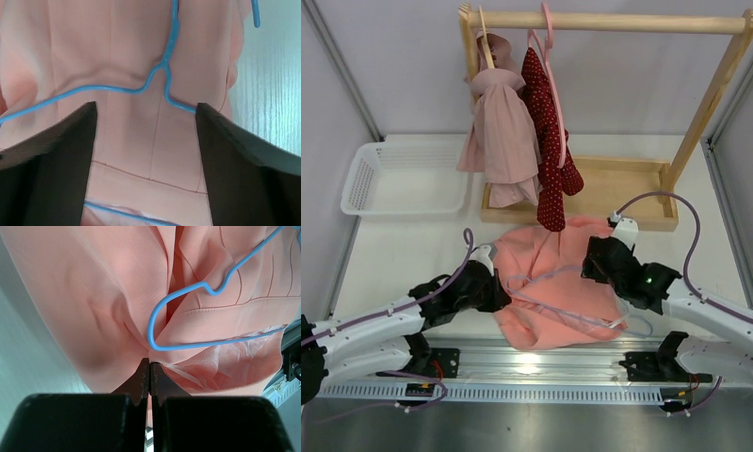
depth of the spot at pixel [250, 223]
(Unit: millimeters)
approximately 77 mm

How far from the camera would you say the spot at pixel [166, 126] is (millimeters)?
approximately 224 mm

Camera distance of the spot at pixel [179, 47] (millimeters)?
approximately 205 mm

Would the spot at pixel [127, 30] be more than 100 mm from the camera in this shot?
yep

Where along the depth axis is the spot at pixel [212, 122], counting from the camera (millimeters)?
approximately 112 mm

